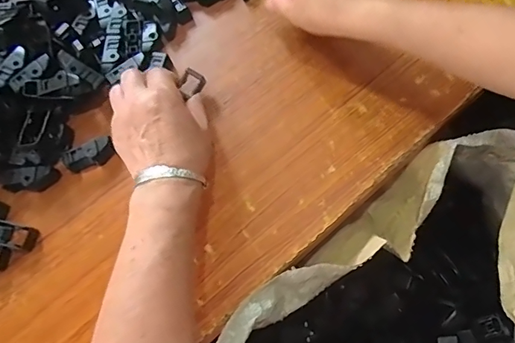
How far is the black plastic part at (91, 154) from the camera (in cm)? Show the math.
Edges: (65, 166), (113, 145)
Real size ≈ 5.4 cm
Size in pixels = √((113 - 65)² + (166 - 145)²) = 52 px
Focal length ≈ 420 px
Depth = focal length × real size / size in pixels = 420 × 5.4 / 52 = 43.6 cm
